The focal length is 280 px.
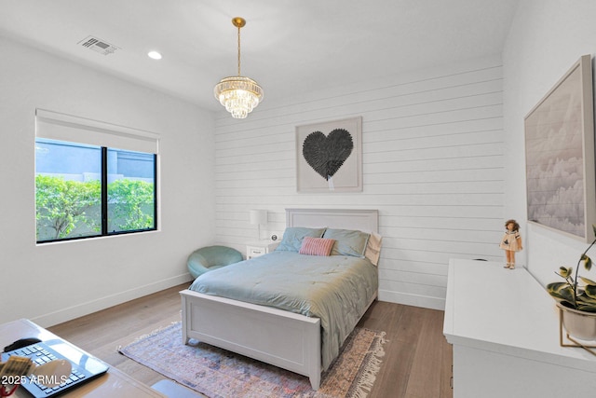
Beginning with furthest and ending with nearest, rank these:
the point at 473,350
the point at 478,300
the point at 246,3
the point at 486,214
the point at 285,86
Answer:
1. the point at 285,86
2. the point at 486,214
3. the point at 246,3
4. the point at 478,300
5. the point at 473,350

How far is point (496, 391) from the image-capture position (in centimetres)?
102

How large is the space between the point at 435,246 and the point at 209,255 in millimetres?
3348

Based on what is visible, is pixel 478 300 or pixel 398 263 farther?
pixel 398 263

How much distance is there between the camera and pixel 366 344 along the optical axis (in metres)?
2.58

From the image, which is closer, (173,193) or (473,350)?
(473,350)

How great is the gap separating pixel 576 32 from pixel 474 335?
139 centimetres

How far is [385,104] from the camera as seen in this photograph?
11.8 feet

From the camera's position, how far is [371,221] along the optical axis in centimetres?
367

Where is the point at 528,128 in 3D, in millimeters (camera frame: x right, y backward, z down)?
(1516, -1858, -465)

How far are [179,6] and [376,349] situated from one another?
3.31 meters

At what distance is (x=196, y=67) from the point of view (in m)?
3.33

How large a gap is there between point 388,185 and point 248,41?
7.52ft

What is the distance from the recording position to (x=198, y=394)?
1.94 m

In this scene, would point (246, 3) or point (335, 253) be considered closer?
point (246, 3)

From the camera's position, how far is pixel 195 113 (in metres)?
4.68

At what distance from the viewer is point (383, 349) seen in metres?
2.49

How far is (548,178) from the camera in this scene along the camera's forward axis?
1490 mm

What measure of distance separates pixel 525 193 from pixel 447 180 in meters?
1.24

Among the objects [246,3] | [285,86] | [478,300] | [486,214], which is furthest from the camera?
[285,86]

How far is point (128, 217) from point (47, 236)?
0.92 metres

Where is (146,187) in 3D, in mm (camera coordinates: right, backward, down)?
(-2192, -4094, -162)

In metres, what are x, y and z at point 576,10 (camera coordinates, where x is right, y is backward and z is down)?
(1.23, -1.25, -0.83)
